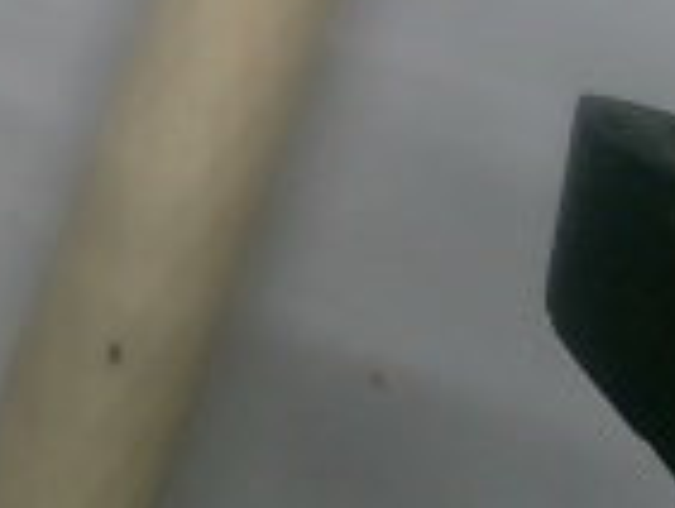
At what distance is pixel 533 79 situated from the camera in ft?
0.518

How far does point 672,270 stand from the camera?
0.089 metres

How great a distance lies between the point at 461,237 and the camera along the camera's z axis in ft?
0.492

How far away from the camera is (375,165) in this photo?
14.9 cm

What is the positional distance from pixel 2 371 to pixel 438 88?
7.3 cm

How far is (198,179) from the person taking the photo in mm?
132

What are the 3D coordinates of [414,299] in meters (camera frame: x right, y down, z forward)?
(0.010, 0.006, 0.146)

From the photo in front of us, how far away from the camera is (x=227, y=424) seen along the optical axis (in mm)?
137

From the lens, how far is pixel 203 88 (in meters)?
0.132

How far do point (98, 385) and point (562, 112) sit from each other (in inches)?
3.07

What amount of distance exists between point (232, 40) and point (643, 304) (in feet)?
0.210

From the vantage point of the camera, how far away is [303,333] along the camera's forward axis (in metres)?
0.142

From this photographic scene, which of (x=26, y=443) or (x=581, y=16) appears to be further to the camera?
(x=581, y=16)

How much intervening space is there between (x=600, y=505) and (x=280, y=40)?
7.3 centimetres

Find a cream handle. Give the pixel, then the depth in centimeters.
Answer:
(146, 280), 12.9 centimeters

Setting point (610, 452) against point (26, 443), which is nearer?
point (26, 443)

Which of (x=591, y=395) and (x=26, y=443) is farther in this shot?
(x=591, y=395)

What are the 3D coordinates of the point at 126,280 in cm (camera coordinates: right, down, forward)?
(-2.6, 0.3, 12.9)
